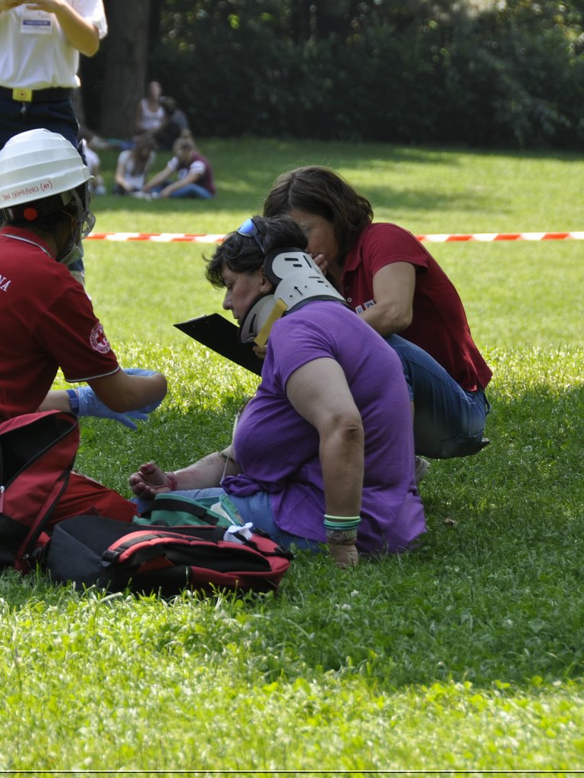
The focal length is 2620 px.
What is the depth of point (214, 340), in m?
10.203
